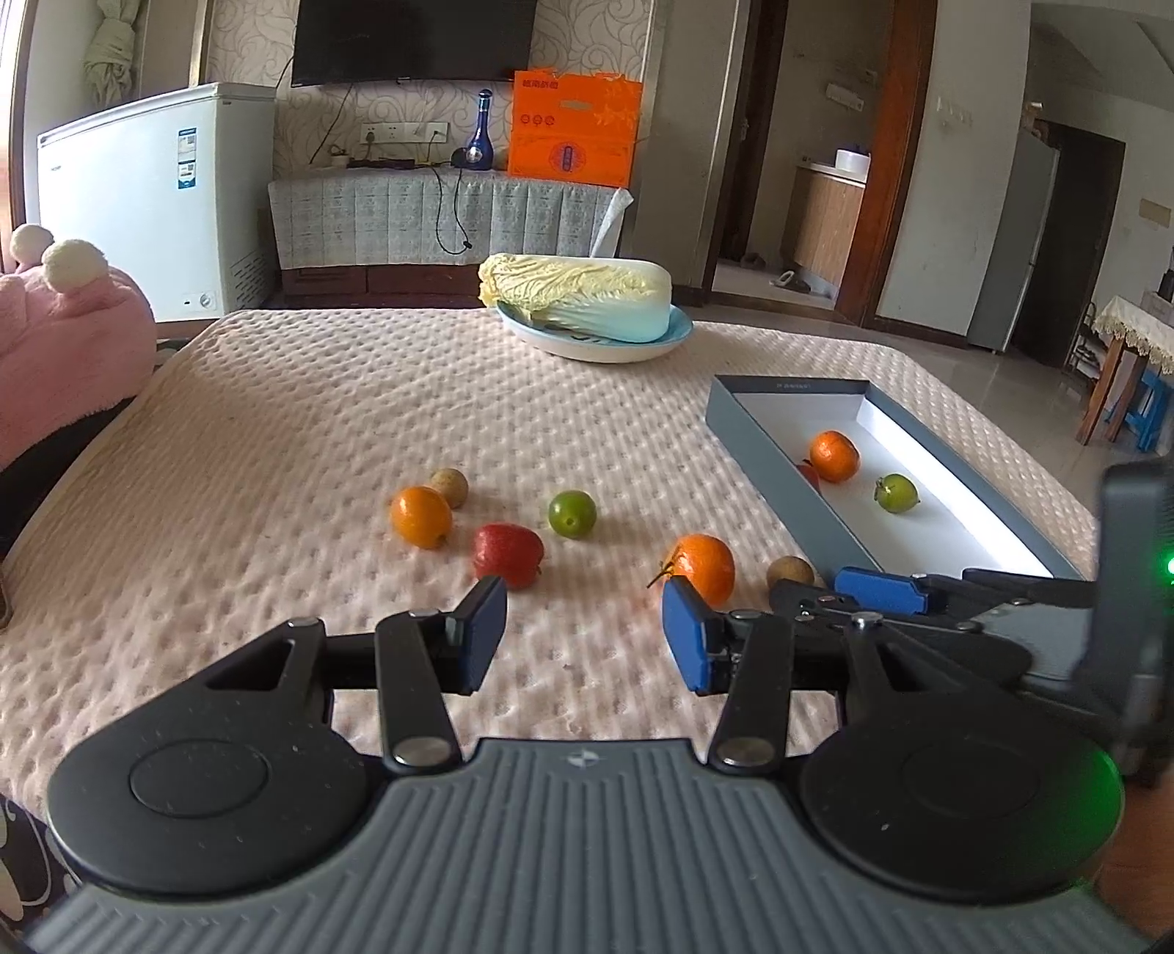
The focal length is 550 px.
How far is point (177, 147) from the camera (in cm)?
108.8
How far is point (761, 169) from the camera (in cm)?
313.6
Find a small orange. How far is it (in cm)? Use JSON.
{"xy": [422, 514], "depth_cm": 27.3}
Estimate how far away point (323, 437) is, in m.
0.355
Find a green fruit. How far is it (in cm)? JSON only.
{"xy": [572, 514], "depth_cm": 29.6}
